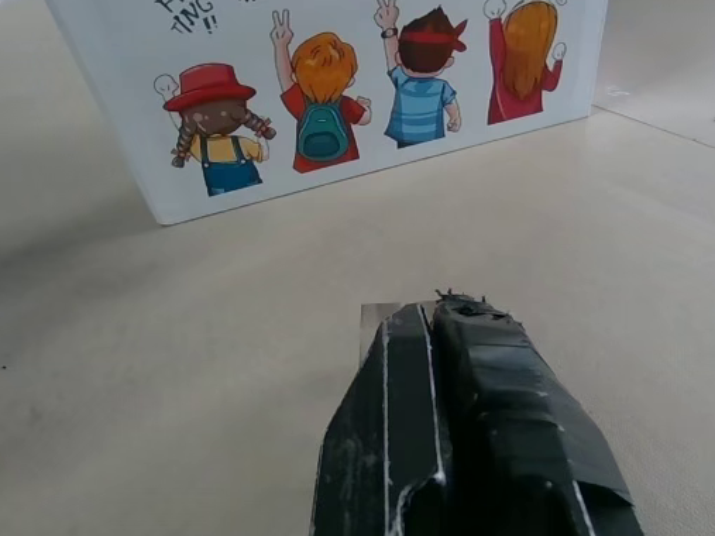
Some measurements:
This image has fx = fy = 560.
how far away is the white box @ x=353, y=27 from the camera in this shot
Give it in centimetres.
17.3 cm
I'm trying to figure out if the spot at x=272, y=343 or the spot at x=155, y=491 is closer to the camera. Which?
the spot at x=155, y=491
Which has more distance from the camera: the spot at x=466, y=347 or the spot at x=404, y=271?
the spot at x=404, y=271
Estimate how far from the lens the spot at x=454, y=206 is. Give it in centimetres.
19.1 cm
